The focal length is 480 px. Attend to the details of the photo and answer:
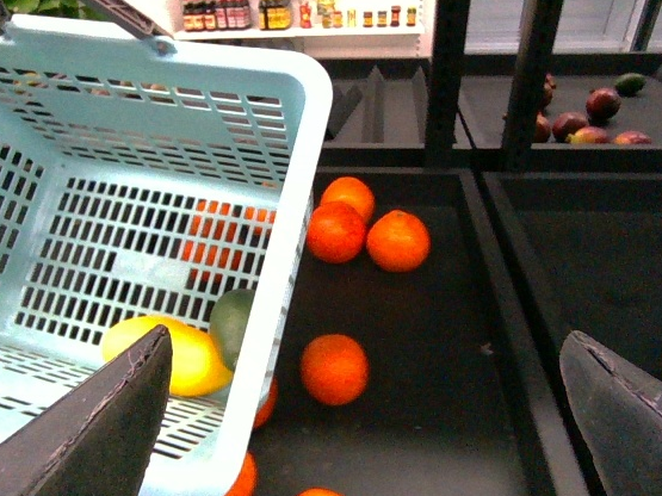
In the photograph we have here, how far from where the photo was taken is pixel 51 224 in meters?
0.52

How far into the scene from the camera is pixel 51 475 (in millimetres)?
63

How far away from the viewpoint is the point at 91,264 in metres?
0.51

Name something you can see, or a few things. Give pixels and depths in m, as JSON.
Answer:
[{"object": "basket", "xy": [290, 222], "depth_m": 0.288}]

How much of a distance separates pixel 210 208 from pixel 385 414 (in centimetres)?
31.0

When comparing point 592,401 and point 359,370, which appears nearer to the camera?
point 592,401

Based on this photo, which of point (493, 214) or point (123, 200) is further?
point (493, 214)

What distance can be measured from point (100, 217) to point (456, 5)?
0.59m

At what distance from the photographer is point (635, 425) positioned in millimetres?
80

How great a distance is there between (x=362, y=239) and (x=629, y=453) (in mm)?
615

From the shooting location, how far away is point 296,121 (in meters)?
0.35

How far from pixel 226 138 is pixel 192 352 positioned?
7.63 inches

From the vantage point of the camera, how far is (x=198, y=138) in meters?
0.43

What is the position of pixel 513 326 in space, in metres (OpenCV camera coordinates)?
(0.227, 0.097, 0.594)

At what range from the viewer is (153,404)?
0.09 metres

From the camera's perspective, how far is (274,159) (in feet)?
1.45

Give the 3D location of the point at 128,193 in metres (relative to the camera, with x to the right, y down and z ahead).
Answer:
(-0.223, -0.060, 0.517)

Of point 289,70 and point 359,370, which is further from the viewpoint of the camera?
point 359,370
